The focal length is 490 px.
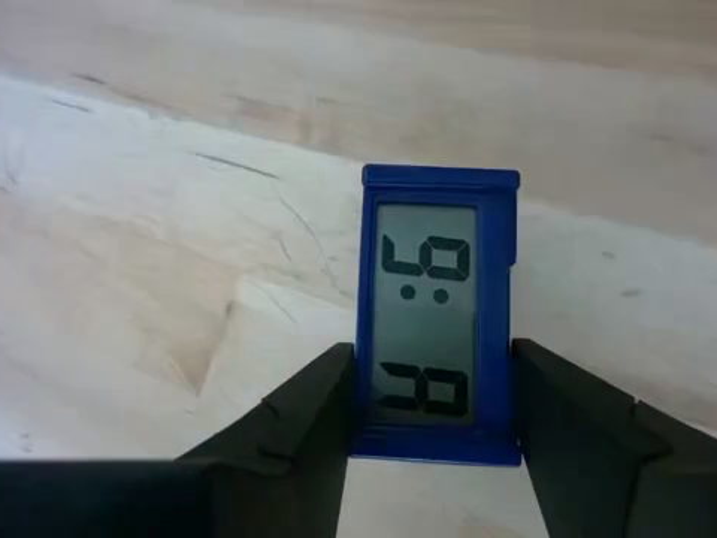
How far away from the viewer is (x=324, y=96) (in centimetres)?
16.4

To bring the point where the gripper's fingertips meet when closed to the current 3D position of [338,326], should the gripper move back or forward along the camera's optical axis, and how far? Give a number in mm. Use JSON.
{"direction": "forward", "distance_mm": 43}

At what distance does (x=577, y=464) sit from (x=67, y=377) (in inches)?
6.96

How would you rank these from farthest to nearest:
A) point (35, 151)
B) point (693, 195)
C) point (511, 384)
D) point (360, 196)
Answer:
point (35, 151) → point (360, 196) → point (693, 195) → point (511, 384)

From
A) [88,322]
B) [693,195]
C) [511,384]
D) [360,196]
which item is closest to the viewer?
[511,384]

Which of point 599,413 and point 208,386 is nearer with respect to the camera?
point 599,413

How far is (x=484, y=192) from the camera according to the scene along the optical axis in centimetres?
9.8

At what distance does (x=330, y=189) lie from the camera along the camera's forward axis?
15.8 centimetres

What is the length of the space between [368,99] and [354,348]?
0.094m

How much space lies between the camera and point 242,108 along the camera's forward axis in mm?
174

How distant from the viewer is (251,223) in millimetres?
166

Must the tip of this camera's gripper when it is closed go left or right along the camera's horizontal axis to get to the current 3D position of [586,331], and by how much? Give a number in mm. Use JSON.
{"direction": "right", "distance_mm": 45}

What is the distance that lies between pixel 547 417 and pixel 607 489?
0.060 feet

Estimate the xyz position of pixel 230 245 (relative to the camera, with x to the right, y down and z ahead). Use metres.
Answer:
(-0.043, -0.008, 0.167)

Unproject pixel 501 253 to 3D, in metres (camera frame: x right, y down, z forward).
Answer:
(0.029, -0.003, 0.096)

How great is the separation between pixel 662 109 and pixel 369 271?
0.099 meters

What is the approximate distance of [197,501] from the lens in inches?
1.41

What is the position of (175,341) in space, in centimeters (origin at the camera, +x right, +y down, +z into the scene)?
(-6.2, 2.5, 16.9)

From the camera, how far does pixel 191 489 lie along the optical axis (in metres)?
0.035

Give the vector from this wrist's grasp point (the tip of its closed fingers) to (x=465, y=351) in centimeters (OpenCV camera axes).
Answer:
(0.3, -0.4, -1.5)

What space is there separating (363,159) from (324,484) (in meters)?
0.108

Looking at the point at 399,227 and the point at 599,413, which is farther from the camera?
the point at 399,227

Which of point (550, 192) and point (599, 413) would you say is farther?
point (550, 192)

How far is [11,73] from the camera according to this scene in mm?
213

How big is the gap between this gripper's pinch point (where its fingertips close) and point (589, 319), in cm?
5.0

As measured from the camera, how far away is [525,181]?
0.456ft

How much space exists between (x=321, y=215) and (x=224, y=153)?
0.045 m
